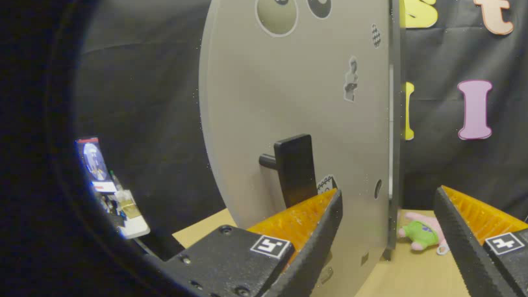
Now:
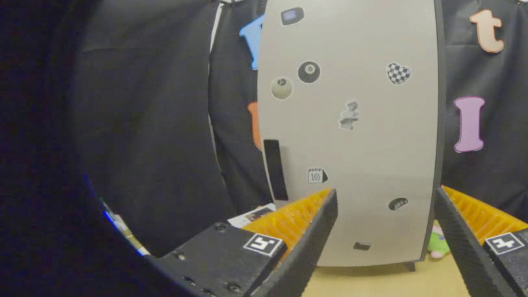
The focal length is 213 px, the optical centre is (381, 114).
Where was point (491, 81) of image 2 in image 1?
[500, 65]
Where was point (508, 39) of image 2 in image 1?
[518, 21]
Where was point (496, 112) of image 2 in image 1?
[507, 99]
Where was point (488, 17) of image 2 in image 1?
out of view
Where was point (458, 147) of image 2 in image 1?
[463, 133]
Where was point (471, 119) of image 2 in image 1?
[476, 104]
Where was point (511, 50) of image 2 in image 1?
[522, 32]
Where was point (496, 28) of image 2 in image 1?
[504, 10]
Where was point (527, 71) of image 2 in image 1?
out of view
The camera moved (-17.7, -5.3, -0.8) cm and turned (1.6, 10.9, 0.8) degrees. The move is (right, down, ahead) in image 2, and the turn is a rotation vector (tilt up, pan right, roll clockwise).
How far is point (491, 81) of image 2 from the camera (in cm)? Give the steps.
Match in image 1: (500, 65)
Lens distortion: too large to triangulate
Estimated depth ≈ 95.4 cm
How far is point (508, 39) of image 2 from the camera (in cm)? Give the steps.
Match in image 1: (518, 21)
Lens distortion: too large to triangulate
Estimated depth ≈ 93.3 cm
